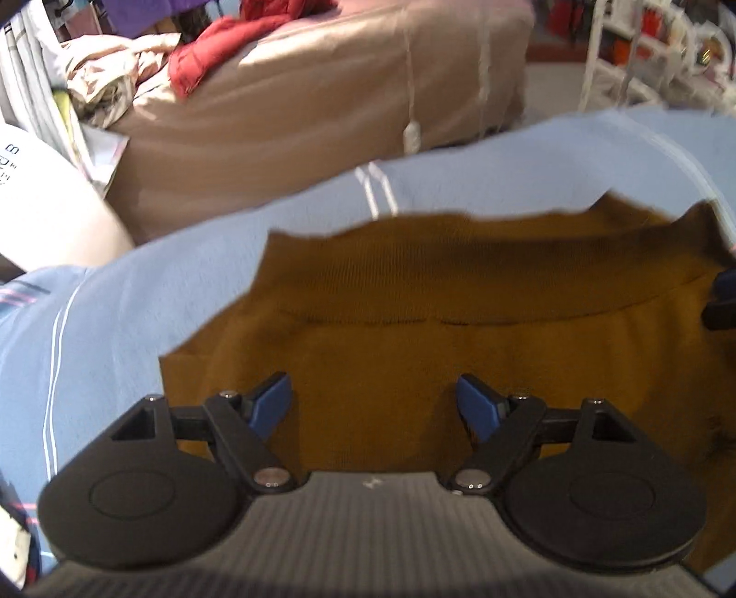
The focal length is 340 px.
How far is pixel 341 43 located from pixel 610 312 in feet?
2.70

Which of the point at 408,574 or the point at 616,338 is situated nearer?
the point at 408,574

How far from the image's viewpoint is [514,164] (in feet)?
0.75

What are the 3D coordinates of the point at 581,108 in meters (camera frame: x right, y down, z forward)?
(0.695, -0.617, 0.832)

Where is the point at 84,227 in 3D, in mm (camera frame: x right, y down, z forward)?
(-623, -156, 556)

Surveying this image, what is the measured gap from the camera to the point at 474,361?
0.16m

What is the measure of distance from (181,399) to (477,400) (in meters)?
0.15

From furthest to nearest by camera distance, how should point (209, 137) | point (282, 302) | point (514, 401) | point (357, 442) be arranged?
point (209, 137), point (282, 302), point (357, 442), point (514, 401)

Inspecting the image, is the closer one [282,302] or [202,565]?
[202,565]

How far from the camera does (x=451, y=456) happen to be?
138 millimetres

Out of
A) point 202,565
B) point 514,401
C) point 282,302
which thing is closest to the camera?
point 202,565

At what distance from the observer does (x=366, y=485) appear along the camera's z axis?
2.35 inches

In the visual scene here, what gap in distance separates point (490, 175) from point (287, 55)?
2.309ft

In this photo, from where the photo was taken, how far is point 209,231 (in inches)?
9.39

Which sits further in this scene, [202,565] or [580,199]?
[580,199]

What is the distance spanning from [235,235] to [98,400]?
6.08 inches

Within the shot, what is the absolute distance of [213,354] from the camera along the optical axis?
176 mm

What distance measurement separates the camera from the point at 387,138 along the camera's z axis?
93.7 cm

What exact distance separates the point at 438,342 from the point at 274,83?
0.81 metres

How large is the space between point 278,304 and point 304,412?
0.197 feet

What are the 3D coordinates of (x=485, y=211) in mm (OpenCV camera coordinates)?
(75, -56, 207)

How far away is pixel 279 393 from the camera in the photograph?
12.6cm

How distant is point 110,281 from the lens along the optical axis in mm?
228
